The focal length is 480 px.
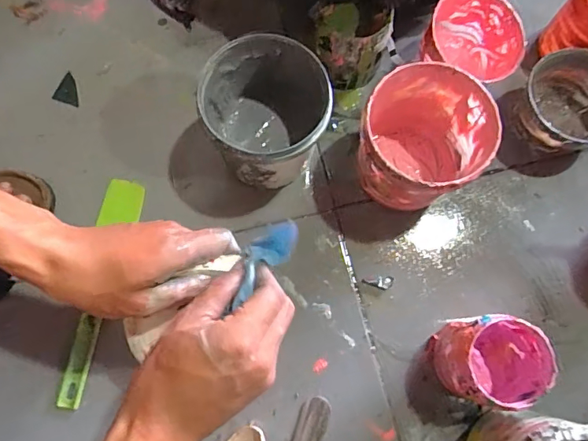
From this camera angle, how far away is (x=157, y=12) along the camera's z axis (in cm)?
60.4

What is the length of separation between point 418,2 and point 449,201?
243 millimetres

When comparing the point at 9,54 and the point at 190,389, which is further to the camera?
the point at 9,54

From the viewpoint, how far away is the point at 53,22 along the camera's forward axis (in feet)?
1.966

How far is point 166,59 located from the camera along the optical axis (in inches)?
23.55

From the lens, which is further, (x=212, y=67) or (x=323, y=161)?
(x=323, y=161)

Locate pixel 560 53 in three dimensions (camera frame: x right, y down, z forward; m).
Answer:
(0.297, -0.186, 0.535)

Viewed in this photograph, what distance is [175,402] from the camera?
0.296 metres

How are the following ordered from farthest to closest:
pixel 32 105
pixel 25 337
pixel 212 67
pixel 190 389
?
pixel 32 105, pixel 25 337, pixel 212 67, pixel 190 389

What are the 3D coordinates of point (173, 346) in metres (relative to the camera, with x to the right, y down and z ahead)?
(-0.076, 0.079, 0.303)

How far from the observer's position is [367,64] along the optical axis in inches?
21.14

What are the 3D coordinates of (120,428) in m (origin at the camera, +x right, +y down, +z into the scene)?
(-0.106, 0.127, 0.296)

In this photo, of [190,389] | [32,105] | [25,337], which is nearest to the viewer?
[190,389]

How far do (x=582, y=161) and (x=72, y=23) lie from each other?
2.108ft

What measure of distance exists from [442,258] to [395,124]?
16.2cm

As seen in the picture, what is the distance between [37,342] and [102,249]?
0.834 feet

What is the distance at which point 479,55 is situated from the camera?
0.596 meters

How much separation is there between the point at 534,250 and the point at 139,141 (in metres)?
0.474

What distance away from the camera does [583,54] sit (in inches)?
21.16

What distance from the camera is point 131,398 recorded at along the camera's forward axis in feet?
0.991

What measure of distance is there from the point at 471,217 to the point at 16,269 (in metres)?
0.459

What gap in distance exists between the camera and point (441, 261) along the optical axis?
1.795 ft

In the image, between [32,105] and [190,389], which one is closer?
[190,389]
